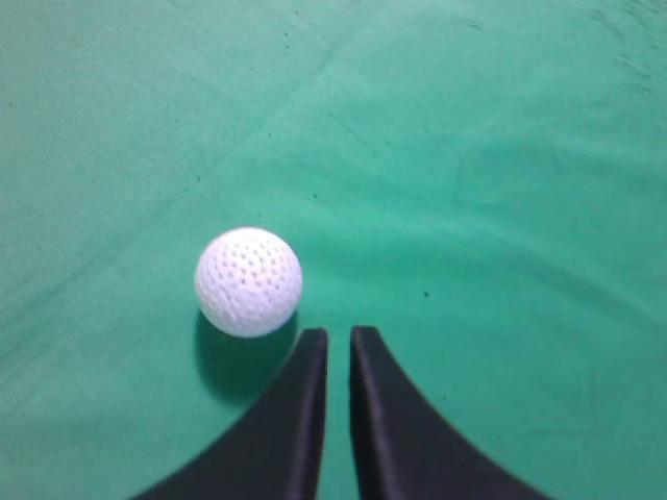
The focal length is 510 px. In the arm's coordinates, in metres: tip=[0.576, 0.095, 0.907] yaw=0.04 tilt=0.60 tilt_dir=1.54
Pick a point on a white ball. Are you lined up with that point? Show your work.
White ball: at (248, 280)
Spot straight below the gripper: (330, 362)
Error right in the picture ≈ -0.029 m
Error up in the picture ≈ 0.027 m
Picture right, in the arm's axes = (cos(yaw), sin(yaw)) = (cos(0.04), sin(0.04)) = (0.999, 0.040)
Picture up, in the arm's axes = (-sin(yaw), cos(yaw)) = (-0.040, 0.999)
Move = error right × picture right + error up × picture up = -0.029 × (0.999, 0.040) + 0.027 × (-0.040, 0.999) = (-0.030, 0.026) m
New position = tip + move = (0.576, 0.095) + (-0.030, 0.026) = (0.546, 0.121) m
Length of the move = √((-0.030)² + 0.026²) = 0.040 m
Lined up (within 0.02 m)? 0.040 ≥ 0.02, so no
